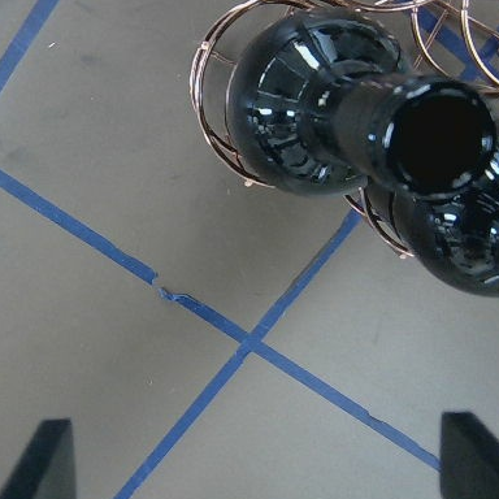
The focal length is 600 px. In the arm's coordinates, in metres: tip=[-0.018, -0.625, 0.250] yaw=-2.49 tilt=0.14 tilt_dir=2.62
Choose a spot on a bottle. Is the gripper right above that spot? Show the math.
Bottle: at (328, 112)
Spot straight below the gripper: (205, 212)
Offset right in the picture ≈ 0.040 m
Offset up in the picture ≈ 0.076 m
Picture right, in the arm's axes = (cos(yaw), sin(yaw)) = (cos(-2.49), sin(-2.49)) = (-0.795, -0.606)
Picture up, in the arm's axes = (-sin(yaw), cos(yaw)) = (0.606, -0.795)
Move = offset right × picture right + offset up × picture up = 0.040 × (-0.795, -0.606) + 0.076 × (0.606, -0.795) = (0.014, -0.085) m
Target = tip + move = (-0.018, -0.625) + (0.014, -0.085) = (-0.004, -0.710) m
Distance to move = √(0.014² + (-0.085)²) = 0.086 m
Lined up (within 0.02 m)? 0.086 ≥ 0.02, so no
